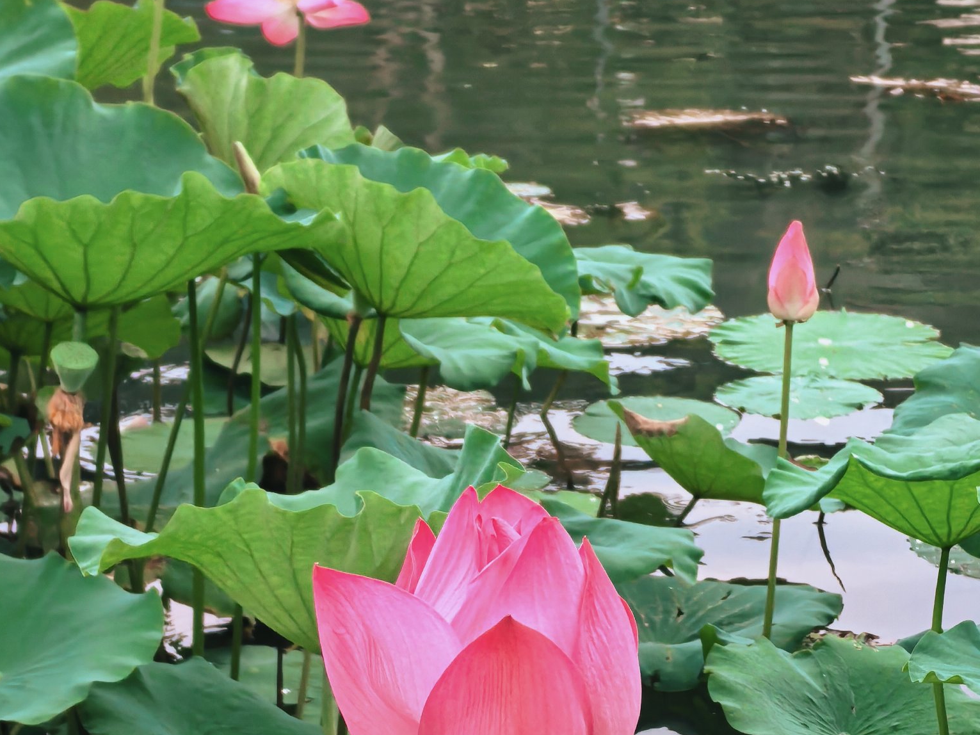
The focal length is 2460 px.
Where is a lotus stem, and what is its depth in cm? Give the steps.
Position in the image: (199, 453)
Edge pixels: (192, 278), (199, 652)
Apparent size = sqrt((199 - 192)**2 + (652 - 278)**2) = 374 px
Real size ~ 33.3 cm
Depth = focal length * real size / apparent size = 2460 * 33.3 / 374 = 219.0 cm
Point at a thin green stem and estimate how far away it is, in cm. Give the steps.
Position in the image: (781, 456)
Edge pixels: (767, 635), (788, 324)
Apparent size = sqrt((788 - 767)**2 + (635 - 324)**2) = 312 px
Real size ~ 26.8 cm
Depth = focal length * real size / apparent size = 2460 * 26.8 / 312 = 211.3 cm
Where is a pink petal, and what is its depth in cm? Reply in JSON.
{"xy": [605, 675], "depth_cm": 112.3}
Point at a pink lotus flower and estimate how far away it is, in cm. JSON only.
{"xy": [484, 703], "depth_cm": 109.0}
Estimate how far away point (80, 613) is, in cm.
180.5
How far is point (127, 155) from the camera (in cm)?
204.4
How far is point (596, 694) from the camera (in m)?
1.121
